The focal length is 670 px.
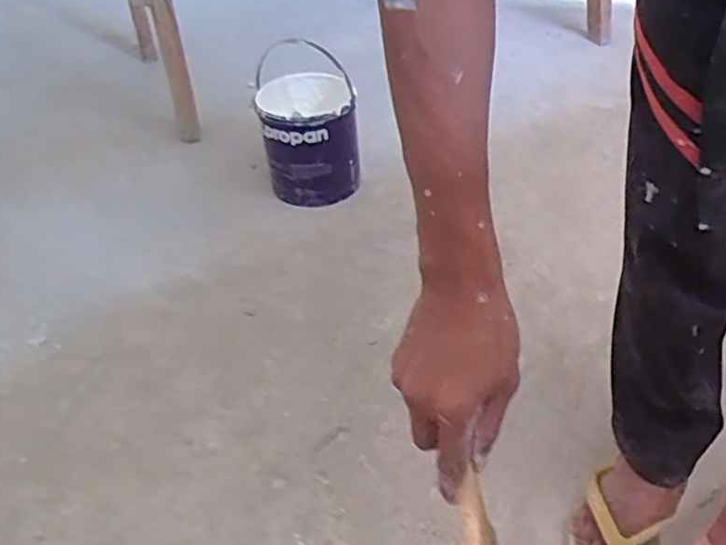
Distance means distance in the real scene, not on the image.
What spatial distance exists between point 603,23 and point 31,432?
1.633 meters

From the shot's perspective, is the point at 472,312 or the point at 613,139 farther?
the point at 613,139

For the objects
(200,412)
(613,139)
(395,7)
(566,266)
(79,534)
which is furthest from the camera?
(613,139)

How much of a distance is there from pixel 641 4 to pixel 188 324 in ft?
2.673

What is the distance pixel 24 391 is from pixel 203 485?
33.5 centimetres

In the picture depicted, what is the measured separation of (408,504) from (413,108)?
0.549 meters

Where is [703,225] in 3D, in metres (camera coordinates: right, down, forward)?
(0.259, -0.036, 0.492)

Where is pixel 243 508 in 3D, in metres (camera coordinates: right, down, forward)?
(-0.141, 0.282, 0.822)

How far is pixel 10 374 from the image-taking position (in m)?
1.007

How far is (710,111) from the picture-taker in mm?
459

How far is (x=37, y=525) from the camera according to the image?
818 mm

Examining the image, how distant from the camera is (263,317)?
42.59 inches

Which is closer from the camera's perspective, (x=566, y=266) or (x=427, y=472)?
(x=427, y=472)

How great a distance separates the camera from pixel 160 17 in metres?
1.373

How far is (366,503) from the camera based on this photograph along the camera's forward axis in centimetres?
81.7

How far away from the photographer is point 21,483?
0.869 meters

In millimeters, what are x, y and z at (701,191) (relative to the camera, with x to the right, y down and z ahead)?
(250, -60, 479)

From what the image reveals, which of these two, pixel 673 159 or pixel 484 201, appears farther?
pixel 673 159

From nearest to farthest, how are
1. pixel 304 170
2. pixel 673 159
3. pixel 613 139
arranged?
1. pixel 673 159
2. pixel 304 170
3. pixel 613 139

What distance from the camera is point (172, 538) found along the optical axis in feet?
2.619

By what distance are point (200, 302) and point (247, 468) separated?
0.342 meters

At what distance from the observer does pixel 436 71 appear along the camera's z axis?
390mm

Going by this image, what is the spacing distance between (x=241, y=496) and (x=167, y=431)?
0.528ft
